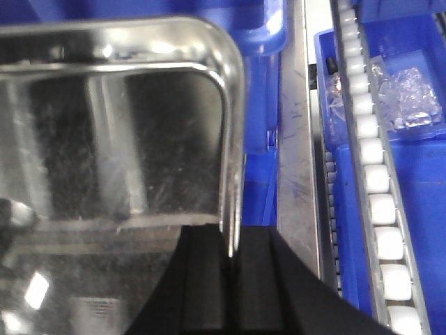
- larger camera distance the surface at (193, 17) or the surface at (322, 285): The surface at (193, 17)
- the silver tray at (118, 132) camera depth: 21.1 cm
- Euclidean distance the silver tray at (118, 132) to the surface at (58, 280): 8.9 cm
